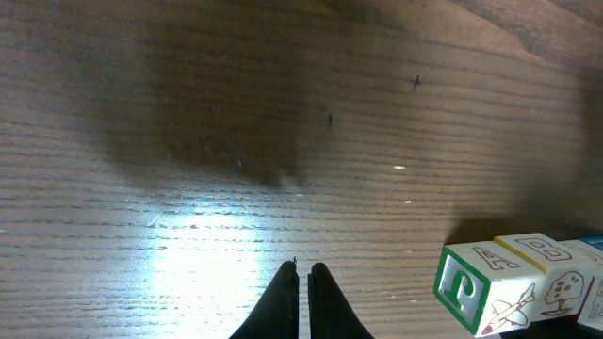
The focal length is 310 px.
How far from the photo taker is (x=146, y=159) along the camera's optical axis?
10.5 cm

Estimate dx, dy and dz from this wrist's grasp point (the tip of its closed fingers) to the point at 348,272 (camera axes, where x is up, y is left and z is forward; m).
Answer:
(-0.014, -0.022, 0.047)

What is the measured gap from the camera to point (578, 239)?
0.559ft

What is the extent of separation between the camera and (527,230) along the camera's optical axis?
0.166 m

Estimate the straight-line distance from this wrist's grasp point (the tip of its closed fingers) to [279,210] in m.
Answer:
0.034

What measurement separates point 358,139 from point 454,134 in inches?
1.82

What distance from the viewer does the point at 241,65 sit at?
0.104 metres

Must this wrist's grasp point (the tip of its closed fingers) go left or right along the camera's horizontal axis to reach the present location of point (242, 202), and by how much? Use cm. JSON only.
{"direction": "left", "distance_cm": 2.3}

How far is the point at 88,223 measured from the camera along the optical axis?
0.349 ft

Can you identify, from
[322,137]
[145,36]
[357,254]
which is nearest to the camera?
[145,36]

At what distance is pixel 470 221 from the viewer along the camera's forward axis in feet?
0.502

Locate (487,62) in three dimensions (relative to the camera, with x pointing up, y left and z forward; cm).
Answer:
(4.6, -7.8, 12.8)

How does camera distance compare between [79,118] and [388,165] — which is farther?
[388,165]

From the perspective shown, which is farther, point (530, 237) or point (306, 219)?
point (530, 237)

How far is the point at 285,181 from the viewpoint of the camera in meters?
0.121

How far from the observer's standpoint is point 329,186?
0.126 meters

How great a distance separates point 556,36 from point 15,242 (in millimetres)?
227

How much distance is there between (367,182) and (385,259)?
0.139 ft

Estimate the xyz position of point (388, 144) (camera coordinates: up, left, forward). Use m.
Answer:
(0.011, -0.035, 0.128)

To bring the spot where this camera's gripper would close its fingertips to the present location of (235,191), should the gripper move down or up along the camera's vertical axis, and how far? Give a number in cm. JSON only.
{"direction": "up", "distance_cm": 2.6}

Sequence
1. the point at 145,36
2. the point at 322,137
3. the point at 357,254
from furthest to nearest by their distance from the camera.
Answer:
1. the point at 357,254
2. the point at 322,137
3. the point at 145,36

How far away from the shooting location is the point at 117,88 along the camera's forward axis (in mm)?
96

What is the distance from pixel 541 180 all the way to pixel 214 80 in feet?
0.549

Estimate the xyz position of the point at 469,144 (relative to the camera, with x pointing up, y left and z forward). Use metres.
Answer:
(0.012, -0.076, 0.139)

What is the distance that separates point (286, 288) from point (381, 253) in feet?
0.266

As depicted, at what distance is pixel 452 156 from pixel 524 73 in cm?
4.8
